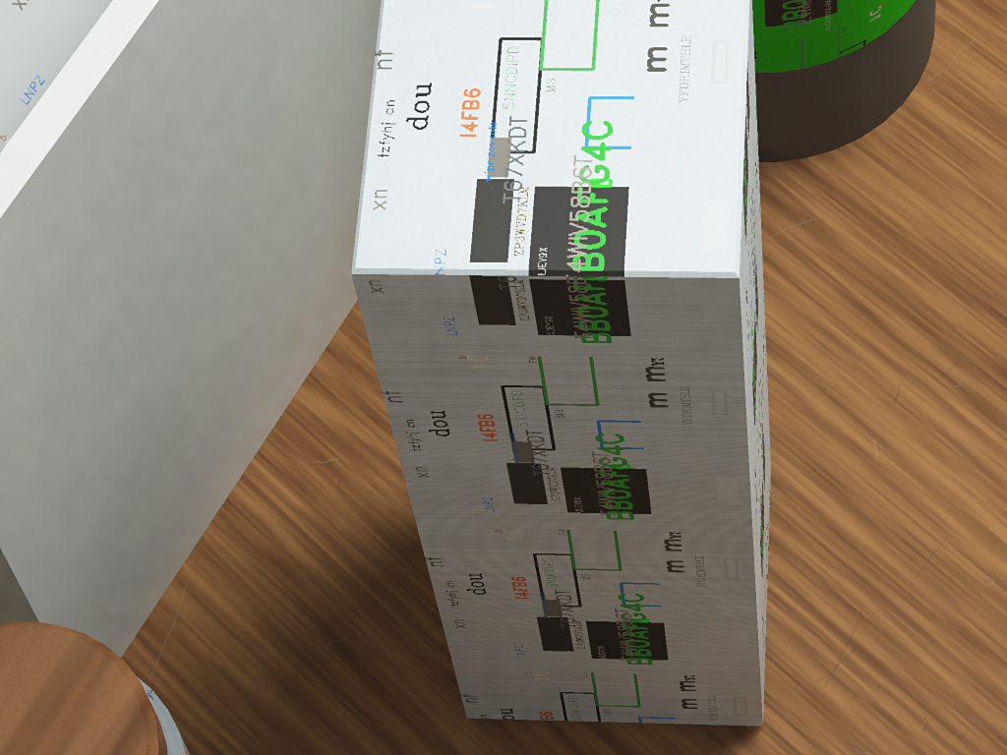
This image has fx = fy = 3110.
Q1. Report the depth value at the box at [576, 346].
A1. The box at [576, 346] appears at a camera distance of 0.574 m.

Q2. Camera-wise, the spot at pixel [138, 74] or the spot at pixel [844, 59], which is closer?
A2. Comparing how far the spot at pixel [138, 74] and the spot at pixel [844, 59] are from the camera, the nearer is the spot at pixel [138, 74].

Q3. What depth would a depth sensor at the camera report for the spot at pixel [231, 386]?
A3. The picture puts the spot at pixel [231, 386] at a depth of 0.742 m.

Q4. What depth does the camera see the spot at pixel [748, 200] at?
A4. The camera is separated from the spot at pixel [748, 200] by 0.589 m.

